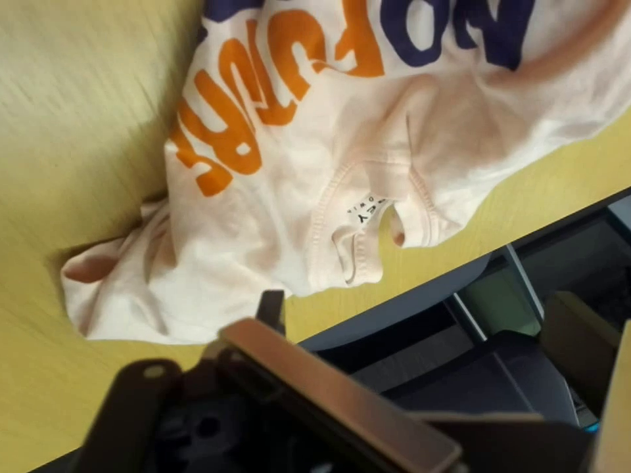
Query: Point to the shirt, then give the depth in cm. (Use N/A if it's out of view.)
Result: (271,224), 22.0 centimeters
